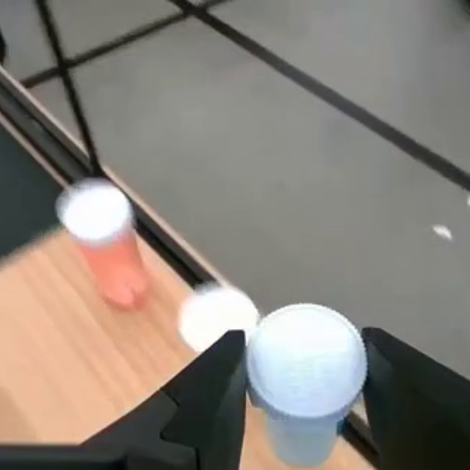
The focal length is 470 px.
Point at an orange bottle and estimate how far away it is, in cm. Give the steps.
Pixel: (109, 242)
Endpoints: (83, 257), (135, 228)
Apparent size = √((135 - 83)² + (257 - 228)²) = 60 px
Actual size ≈ 2.6 cm
Distance from the camera = focal length × actual size / apparent size = 470 × 2.6 / 60 = 20.4 cm
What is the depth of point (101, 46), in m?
1.91
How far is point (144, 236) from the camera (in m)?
0.28
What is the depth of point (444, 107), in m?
1.73
